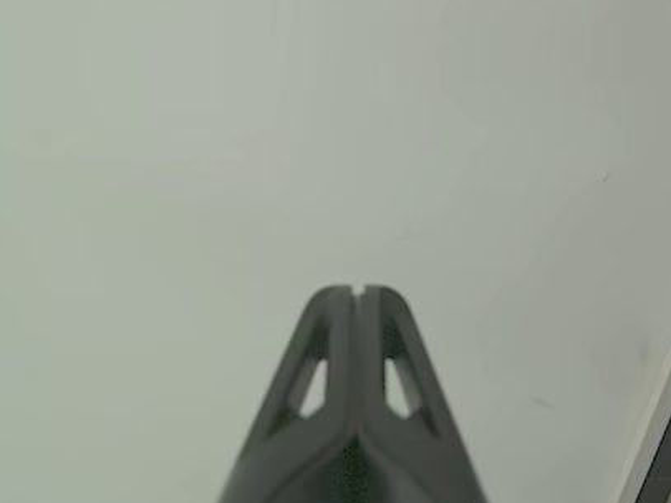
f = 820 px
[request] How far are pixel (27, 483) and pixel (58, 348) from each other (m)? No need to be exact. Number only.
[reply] 0.20
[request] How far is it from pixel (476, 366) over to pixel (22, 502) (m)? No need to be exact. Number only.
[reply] 0.54
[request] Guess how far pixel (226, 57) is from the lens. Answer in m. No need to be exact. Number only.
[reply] 0.67
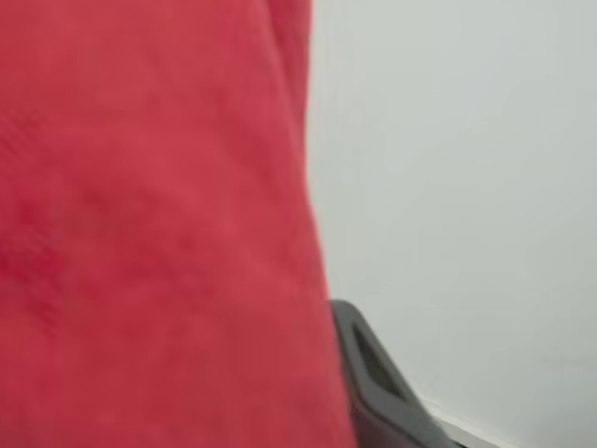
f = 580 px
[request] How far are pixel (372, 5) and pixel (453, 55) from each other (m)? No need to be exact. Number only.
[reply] 0.09
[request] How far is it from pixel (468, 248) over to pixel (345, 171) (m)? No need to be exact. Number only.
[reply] 0.16
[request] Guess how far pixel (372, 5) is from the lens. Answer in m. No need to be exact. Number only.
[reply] 0.61
